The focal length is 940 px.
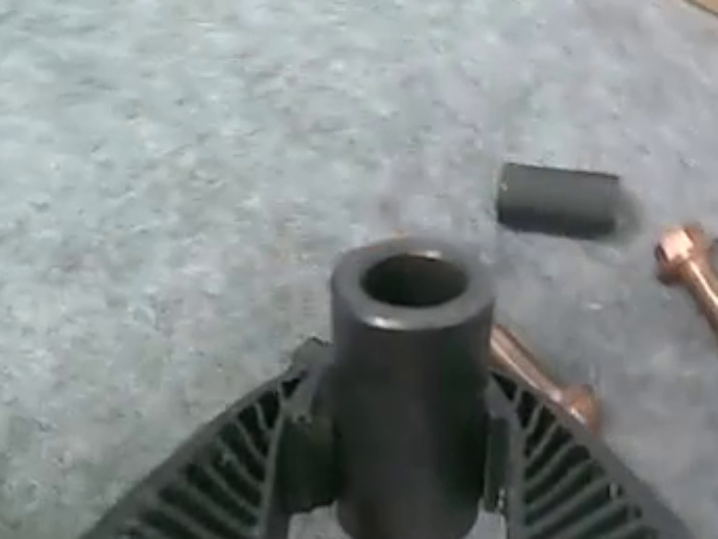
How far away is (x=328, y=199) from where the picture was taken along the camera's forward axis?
0.931 feet

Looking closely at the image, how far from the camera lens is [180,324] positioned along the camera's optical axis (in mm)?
267

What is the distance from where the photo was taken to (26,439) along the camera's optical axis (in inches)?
9.97

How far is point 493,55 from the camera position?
0.308 m

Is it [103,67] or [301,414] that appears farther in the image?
[103,67]

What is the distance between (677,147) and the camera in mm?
288

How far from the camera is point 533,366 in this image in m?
0.254

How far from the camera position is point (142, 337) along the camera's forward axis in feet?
0.870

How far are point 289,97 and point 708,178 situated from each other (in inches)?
5.32

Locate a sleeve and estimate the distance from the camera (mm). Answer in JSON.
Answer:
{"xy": [408, 354], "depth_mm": 105}

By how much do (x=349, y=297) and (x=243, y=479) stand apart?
0.023 m

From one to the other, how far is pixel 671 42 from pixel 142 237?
183mm

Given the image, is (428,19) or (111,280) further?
(428,19)

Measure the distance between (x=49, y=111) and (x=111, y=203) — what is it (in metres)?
0.041

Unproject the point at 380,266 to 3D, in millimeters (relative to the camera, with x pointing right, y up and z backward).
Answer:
(3, 0, -118)

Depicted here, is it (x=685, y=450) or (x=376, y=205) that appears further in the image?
(x=376, y=205)

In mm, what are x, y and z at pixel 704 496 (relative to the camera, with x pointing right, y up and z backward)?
(89, -59, -238)

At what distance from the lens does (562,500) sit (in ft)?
0.331
